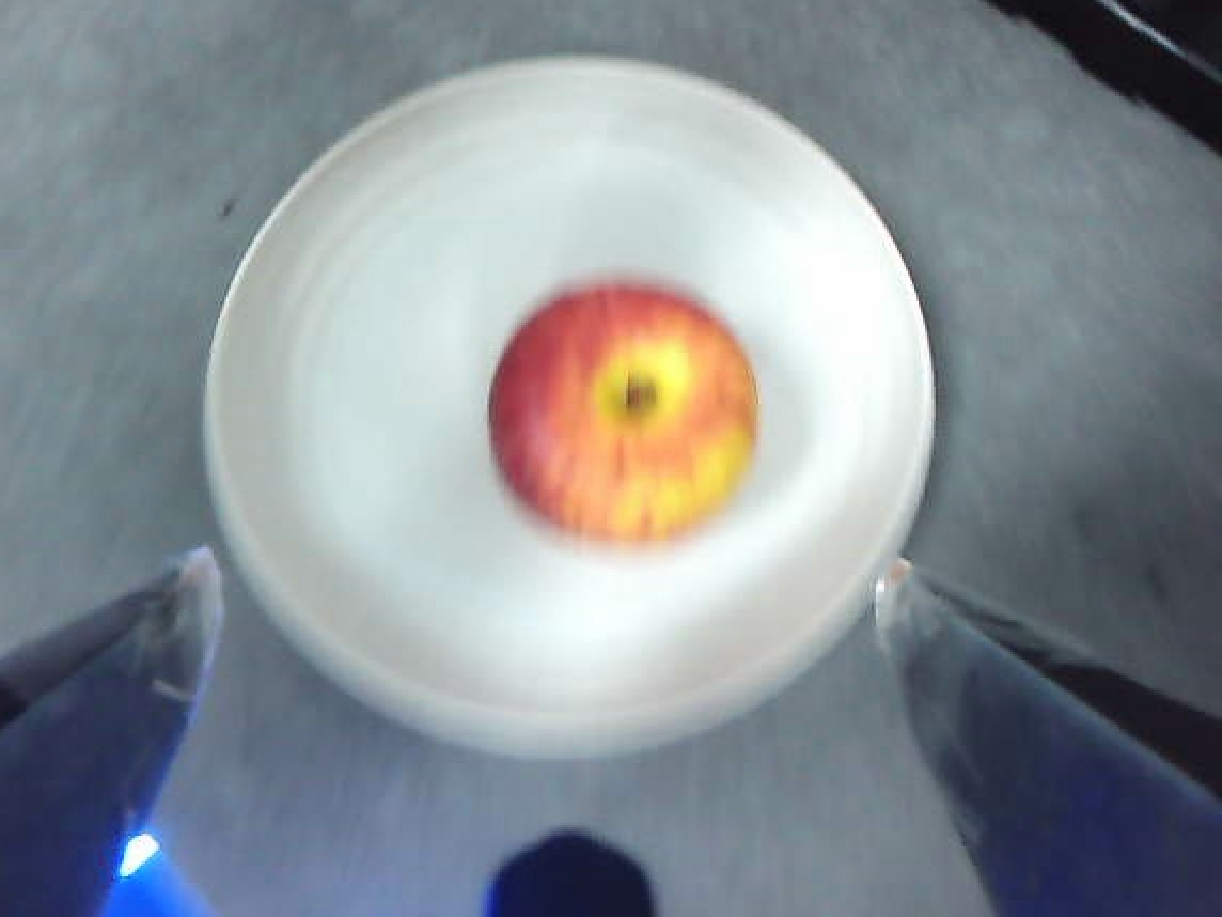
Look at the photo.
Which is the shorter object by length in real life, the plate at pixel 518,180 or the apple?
The apple
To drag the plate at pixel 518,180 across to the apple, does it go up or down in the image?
Down
